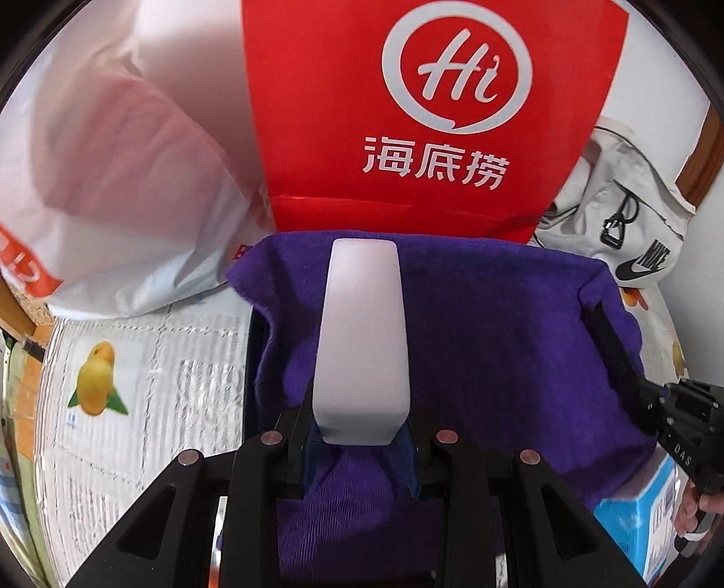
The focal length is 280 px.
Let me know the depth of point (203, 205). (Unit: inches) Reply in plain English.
Relative to the camera, point (203, 205) sits at a depth of 5.9 in.
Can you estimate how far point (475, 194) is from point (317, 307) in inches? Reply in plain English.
The distance separating point (317, 307) and point (475, 194) is roughly 5.4 in.
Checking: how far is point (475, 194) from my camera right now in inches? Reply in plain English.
Point (475, 194) has a depth from the camera of 6.7 in.
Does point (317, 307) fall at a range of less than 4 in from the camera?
nope
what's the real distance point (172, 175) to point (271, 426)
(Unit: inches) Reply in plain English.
A straight line from point (172, 175) to point (271, 426) would be 5.9 in long.
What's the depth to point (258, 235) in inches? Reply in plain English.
In this image, the depth of point (258, 235) is roughly 8.3 in.
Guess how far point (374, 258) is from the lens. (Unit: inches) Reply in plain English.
Measured from the camera, point (374, 258) is 4.6 in away.
